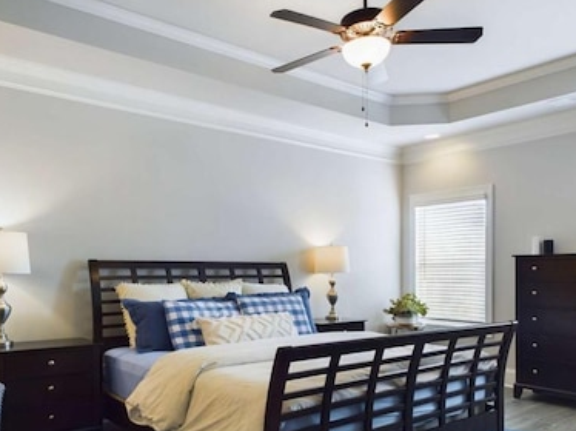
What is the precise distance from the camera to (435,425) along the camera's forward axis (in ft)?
10.4

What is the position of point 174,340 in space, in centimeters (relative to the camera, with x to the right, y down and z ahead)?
(-82, 91, 368)

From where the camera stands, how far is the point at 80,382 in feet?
11.5

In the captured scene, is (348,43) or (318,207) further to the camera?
(318,207)

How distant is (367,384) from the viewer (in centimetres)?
272

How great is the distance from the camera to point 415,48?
451 cm

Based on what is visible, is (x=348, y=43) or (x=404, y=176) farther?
(x=404, y=176)

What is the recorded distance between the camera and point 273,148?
5.66 meters

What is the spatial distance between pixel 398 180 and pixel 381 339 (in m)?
4.50

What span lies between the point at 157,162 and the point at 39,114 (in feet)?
3.46

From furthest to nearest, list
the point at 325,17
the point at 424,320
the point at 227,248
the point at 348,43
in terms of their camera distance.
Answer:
the point at 424,320 → the point at 227,248 → the point at 325,17 → the point at 348,43

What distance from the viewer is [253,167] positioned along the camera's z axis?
5.45 meters

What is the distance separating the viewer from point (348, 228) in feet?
20.7

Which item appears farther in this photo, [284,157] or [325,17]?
[284,157]

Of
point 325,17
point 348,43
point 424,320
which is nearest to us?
point 348,43

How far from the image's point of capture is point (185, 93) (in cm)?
464

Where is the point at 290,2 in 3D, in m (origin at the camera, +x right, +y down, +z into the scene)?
(0.00, -1.41, 3.69)

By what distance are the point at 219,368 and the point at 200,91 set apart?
2.60m

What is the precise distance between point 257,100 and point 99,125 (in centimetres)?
141

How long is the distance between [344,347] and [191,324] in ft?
5.28

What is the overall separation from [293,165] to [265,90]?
132cm

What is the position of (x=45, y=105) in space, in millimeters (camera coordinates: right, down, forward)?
(-1919, -862, 4126)

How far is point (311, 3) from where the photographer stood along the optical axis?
373cm
